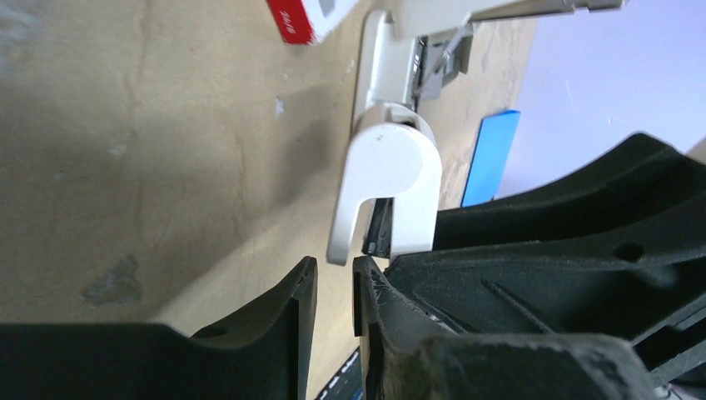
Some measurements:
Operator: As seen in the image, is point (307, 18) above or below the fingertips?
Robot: above
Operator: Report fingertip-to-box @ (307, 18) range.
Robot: ~0.093 metres
